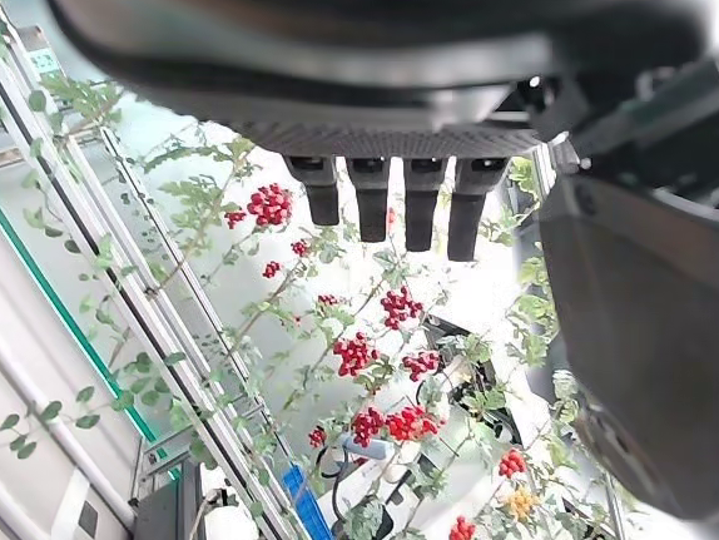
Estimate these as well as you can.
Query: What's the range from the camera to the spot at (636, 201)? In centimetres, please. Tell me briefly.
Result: The depth is 5.9 cm.
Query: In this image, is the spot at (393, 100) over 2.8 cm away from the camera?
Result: yes
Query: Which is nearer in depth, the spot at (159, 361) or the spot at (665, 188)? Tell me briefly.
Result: I'd say the spot at (665, 188).
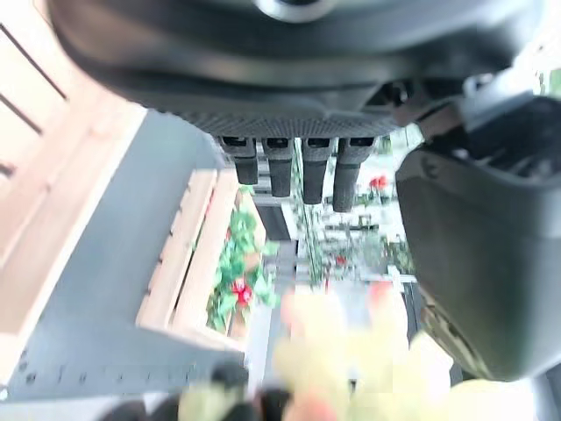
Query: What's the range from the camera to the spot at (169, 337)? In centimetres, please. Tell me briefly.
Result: The depth is 65.6 cm.
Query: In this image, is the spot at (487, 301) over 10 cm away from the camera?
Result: no
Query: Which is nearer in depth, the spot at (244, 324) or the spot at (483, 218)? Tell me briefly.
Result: I'd say the spot at (483, 218).
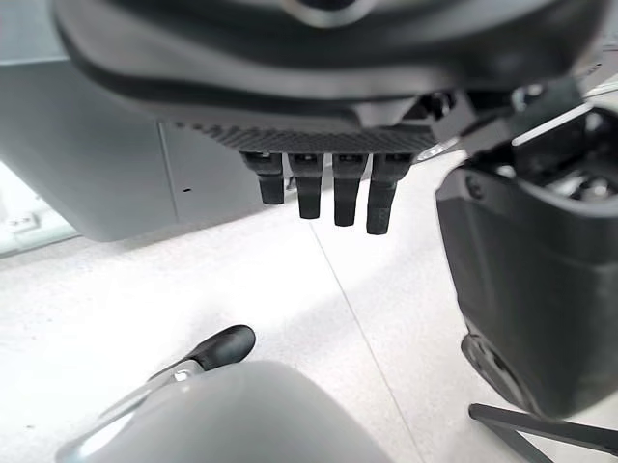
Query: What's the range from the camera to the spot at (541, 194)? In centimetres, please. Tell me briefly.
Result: The depth is 5.8 cm.
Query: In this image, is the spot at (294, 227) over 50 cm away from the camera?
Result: yes
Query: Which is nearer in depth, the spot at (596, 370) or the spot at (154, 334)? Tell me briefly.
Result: I'd say the spot at (596, 370).
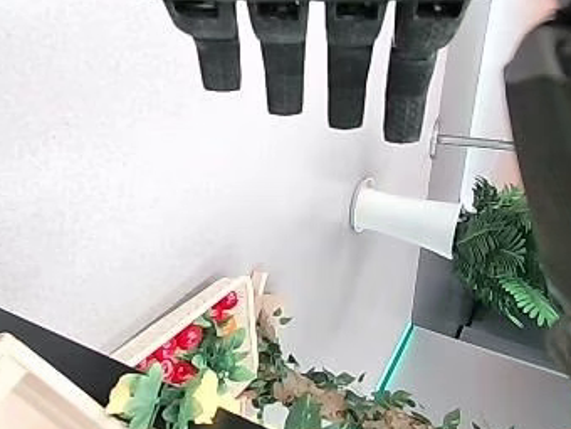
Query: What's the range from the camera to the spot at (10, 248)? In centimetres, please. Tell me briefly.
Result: The depth is 80.4 cm.
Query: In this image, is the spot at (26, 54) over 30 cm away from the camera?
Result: yes
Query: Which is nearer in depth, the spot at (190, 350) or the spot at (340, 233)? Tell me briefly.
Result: I'd say the spot at (190, 350).
